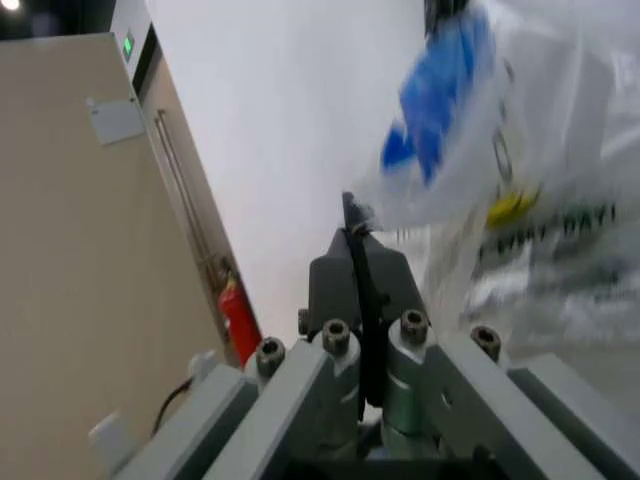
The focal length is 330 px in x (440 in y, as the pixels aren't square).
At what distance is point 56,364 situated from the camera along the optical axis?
1632mm

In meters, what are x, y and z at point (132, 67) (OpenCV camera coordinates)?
(-1.872, -1.321, 3.250)

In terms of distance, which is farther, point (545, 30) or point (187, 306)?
point (187, 306)

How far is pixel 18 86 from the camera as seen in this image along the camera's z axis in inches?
67.14

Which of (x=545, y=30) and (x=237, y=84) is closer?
(x=545, y=30)

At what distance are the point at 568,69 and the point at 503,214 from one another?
140mm

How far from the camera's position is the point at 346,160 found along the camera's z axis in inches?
25.60

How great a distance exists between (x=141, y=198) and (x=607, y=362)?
221.6 centimetres

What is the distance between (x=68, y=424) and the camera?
1.629m

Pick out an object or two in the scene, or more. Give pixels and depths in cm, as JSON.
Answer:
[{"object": "red fire extinguisher", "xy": [240, 325], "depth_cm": 104.6}]

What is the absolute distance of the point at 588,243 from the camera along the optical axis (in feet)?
1.233

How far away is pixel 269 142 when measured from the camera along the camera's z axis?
779 millimetres

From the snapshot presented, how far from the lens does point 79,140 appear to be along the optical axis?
1.843 meters

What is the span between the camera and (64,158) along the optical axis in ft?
5.856

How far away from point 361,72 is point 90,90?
2.015 meters

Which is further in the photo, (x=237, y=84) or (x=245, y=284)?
(x=245, y=284)

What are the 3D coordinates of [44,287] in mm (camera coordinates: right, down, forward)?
(-1407, 177, 1650)

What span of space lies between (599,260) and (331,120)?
45.3 centimetres
